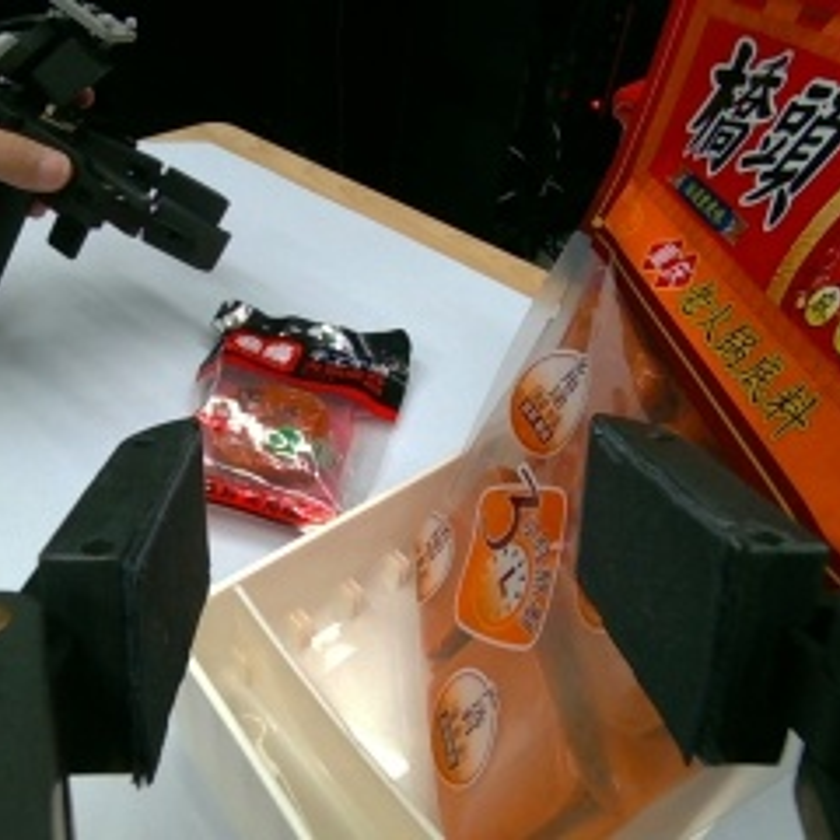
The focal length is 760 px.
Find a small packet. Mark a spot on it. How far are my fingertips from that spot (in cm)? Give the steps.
Where the fingertips would meet: pixel (391, 464), depth ≈ 11.2 cm
Small packet: pixel (302, 379), depth ≈ 40.7 cm
Ahead = object depth - fingertip depth = 40.7 - 11.2 = 29.5 cm
Right of the fingertips ≈ -2.4 cm
Down from the fingertips ≈ -2.8 cm
Total distance = √(ahead² + right² + down²) = √(29.5² + (-2.4)² + (-2.8)²) = 29.7 cm
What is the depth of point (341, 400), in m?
0.398
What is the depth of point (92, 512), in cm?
7.9
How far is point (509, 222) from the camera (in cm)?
185.3
